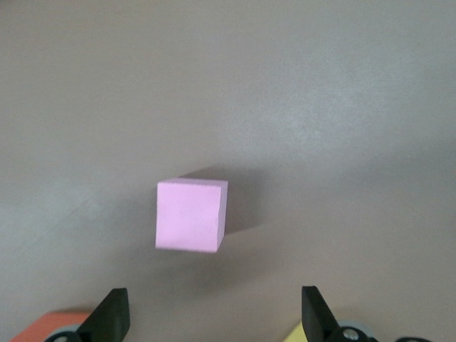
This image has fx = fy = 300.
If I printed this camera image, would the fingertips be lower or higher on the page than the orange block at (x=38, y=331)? higher
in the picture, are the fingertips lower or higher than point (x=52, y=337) higher
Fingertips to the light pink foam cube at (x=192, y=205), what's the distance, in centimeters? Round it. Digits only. 11
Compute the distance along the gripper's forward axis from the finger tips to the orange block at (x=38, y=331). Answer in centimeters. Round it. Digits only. 15
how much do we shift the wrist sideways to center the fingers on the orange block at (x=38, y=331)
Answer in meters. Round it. 0.20 left
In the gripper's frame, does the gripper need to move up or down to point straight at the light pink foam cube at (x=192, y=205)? up
